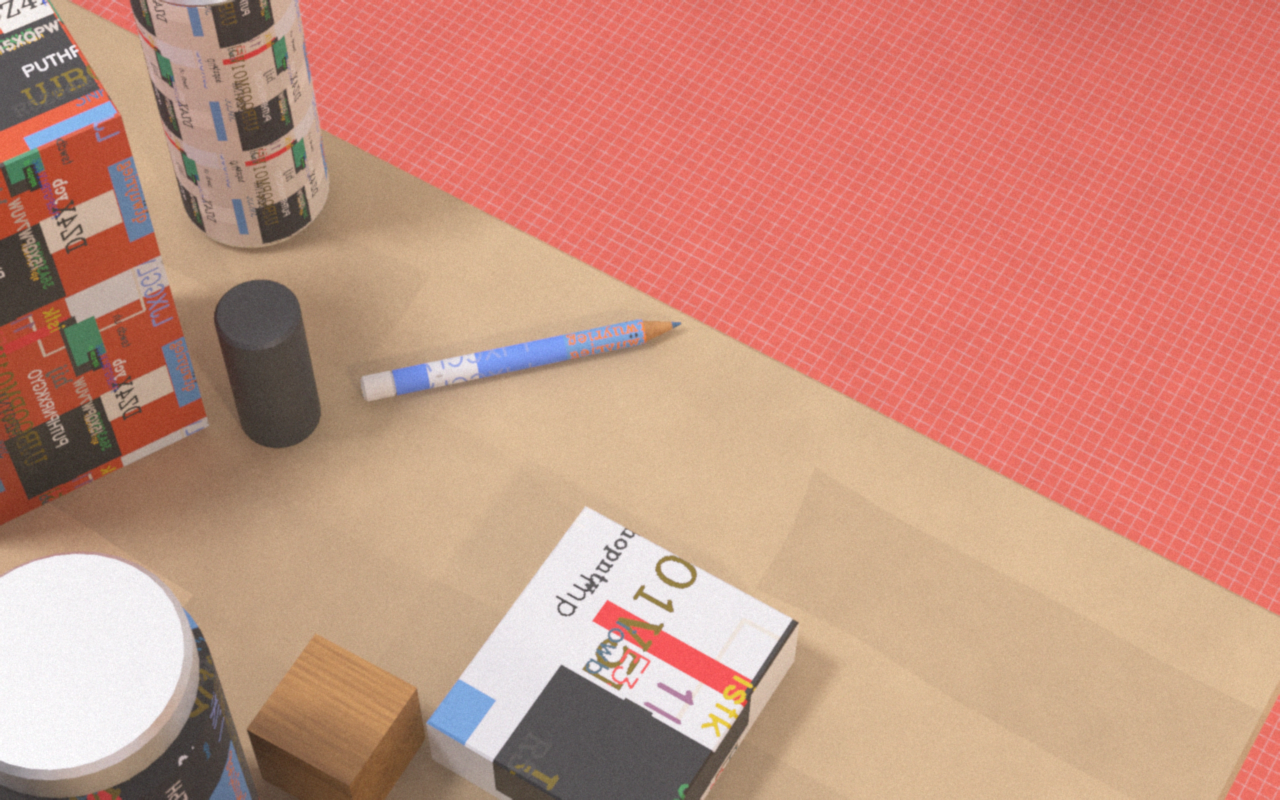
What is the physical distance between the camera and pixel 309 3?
2.045m

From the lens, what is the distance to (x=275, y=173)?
79.9 cm

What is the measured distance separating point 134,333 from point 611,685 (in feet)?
0.611

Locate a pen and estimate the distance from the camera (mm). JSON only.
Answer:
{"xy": [511, 358], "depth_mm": 798}

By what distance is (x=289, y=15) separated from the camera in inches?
29.65

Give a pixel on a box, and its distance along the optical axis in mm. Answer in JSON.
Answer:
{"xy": [613, 677], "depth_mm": 711}

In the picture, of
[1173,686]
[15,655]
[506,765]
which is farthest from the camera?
[1173,686]

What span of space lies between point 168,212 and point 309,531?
14.6 centimetres

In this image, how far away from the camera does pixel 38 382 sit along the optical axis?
72.4 centimetres

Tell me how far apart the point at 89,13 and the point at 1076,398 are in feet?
3.586

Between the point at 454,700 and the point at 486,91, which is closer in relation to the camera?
the point at 454,700

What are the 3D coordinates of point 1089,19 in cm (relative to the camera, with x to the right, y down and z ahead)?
(39.3, -33.3, 203.9)

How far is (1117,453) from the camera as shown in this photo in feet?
5.898

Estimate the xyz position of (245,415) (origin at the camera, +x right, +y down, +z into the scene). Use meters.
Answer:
(-0.131, 0.005, 0.775)

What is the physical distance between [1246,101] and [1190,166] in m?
0.091

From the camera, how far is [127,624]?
0.599 meters

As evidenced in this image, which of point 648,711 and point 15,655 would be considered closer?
point 15,655

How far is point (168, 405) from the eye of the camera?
770 mm

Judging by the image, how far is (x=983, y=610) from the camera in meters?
0.756
